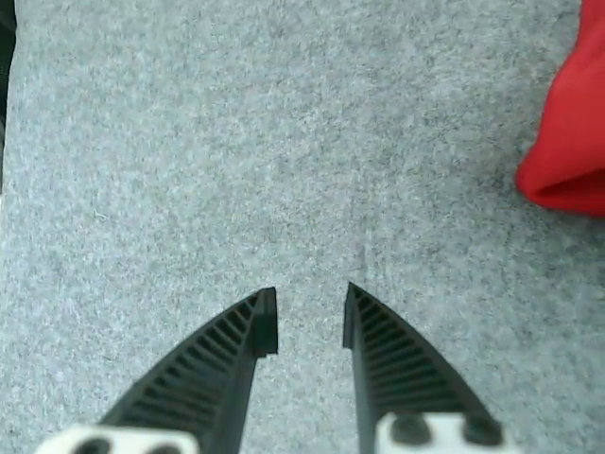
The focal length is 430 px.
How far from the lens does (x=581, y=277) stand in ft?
0.75

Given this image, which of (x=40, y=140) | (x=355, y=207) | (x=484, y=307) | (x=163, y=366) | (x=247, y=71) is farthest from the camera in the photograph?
(x=40, y=140)

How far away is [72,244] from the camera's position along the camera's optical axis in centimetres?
38.0

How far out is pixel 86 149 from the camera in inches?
15.08

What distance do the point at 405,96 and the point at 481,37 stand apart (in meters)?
0.06

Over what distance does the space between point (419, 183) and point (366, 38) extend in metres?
0.11

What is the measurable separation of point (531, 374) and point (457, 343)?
4.0cm

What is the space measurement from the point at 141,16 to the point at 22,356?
0.32 m

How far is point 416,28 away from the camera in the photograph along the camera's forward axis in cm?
27.5

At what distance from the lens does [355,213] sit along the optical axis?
0.28 m

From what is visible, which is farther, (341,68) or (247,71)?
(247,71)

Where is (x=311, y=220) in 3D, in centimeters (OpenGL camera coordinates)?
(0.8, 0.5, -29.3)

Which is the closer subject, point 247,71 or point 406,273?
point 406,273

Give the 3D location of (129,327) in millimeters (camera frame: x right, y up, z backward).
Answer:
(-139, -81, -347)

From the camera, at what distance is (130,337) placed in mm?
345

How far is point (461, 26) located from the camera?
265 millimetres

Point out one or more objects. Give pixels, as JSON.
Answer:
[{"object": "red shirt", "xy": [571, 150]}]

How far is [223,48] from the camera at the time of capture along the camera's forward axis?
0.33 m
